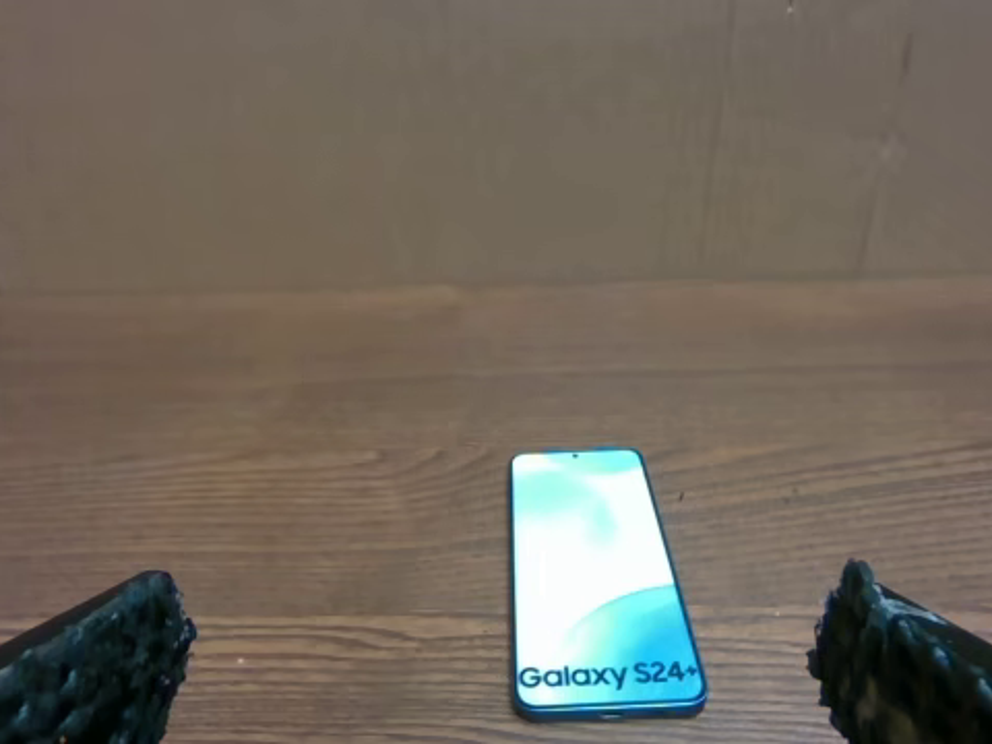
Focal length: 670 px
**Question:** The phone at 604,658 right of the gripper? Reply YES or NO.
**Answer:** YES

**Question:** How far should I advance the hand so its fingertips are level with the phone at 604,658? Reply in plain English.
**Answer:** Along the gripper's pointing direction, the phone at 604,658 lies ahead of the fingertips by 0.119 meters.

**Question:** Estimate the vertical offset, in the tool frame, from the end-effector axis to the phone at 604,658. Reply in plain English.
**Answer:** The up/down move of the end effector in its own frame that lines it up with the phone at 604,658 is 0.147 meters down.

